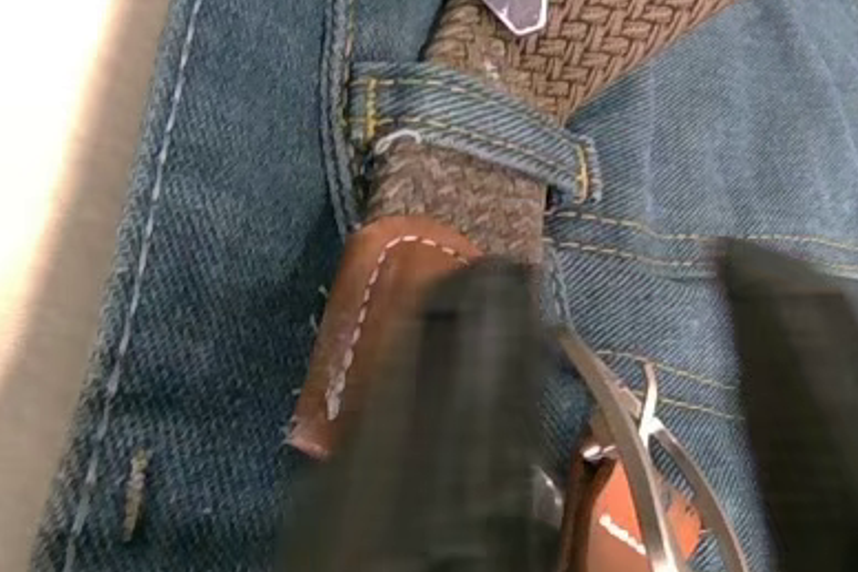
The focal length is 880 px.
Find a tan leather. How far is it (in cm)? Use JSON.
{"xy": [396, 255], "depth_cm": 10.4}
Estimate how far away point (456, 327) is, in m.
0.080
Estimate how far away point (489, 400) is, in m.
0.072
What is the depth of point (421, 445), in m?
0.067
